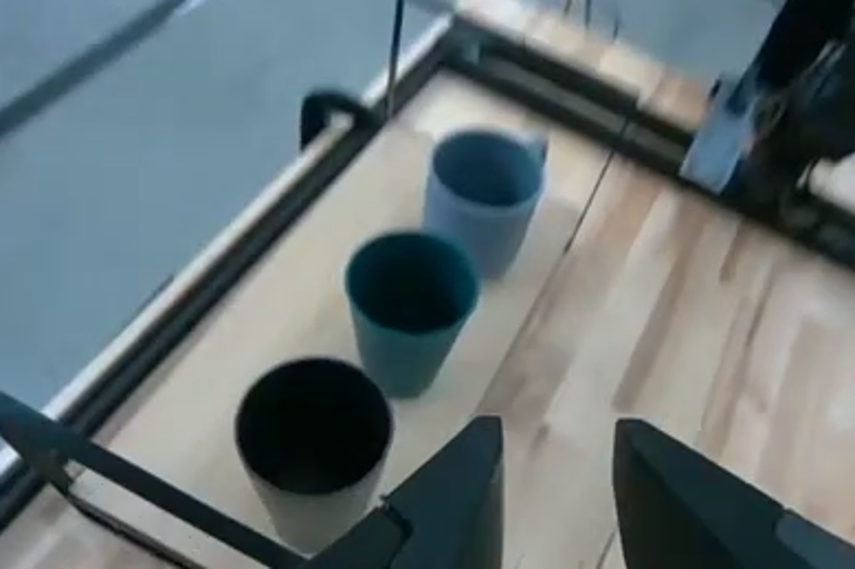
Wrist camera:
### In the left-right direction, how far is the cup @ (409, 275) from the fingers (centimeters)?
left 7.0

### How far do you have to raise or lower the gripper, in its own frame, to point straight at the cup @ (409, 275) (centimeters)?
down 8.0

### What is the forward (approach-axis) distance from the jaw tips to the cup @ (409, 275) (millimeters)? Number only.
370

